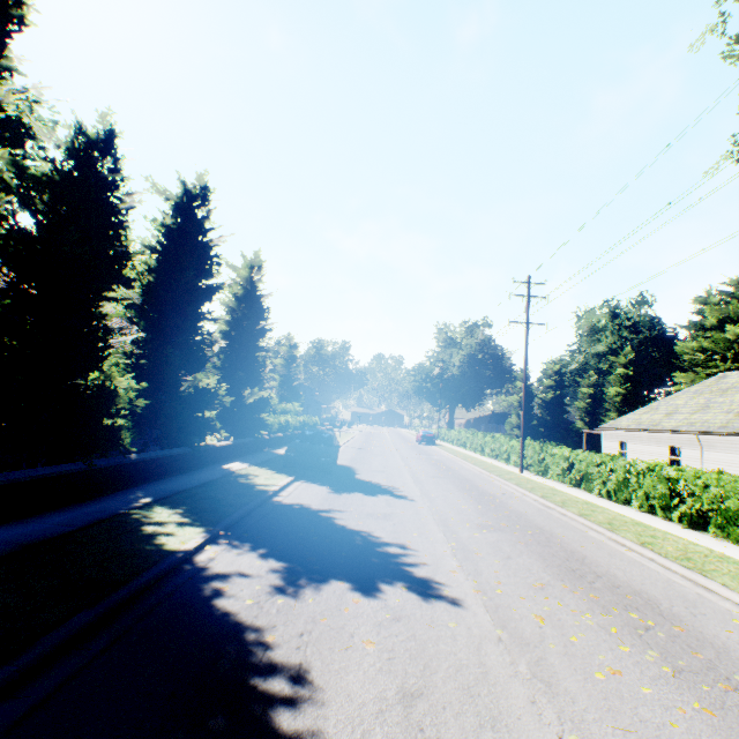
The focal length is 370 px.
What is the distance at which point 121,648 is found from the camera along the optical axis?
3.54 metres

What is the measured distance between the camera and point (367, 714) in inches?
119

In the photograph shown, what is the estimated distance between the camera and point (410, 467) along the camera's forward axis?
1988cm

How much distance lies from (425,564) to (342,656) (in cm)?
294

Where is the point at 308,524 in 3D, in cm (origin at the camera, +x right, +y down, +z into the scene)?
(-131, 335, 797)

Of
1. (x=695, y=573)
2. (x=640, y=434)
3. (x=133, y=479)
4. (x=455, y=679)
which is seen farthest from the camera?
(x=640, y=434)

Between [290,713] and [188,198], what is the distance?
1541 centimetres

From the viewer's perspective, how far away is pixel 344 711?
302cm

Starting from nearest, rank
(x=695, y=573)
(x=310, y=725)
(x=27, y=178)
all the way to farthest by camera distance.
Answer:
1. (x=310, y=725)
2. (x=695, y=573)
3. (x=27, y=178)

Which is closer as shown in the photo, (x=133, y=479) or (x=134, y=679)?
(x=134, y=679)

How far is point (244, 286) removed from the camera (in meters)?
19.5

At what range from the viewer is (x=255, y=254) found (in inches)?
804

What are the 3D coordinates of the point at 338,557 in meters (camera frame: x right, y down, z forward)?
(-0.52, 3.20, 6.30)

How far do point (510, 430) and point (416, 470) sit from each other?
41.4m

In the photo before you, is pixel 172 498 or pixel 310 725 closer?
pixel 310 725

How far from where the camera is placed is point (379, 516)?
9141 millimetres

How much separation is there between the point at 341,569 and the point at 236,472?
8041 millimetres

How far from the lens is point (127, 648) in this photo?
11.6 feet

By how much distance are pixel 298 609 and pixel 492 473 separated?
1685 cm

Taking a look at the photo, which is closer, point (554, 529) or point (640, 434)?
point (554, 529)

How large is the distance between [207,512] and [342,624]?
4.70 metres

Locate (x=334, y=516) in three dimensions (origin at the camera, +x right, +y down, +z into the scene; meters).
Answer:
(-0.84, 3.50, 8.77)

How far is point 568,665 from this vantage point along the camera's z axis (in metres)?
3.91
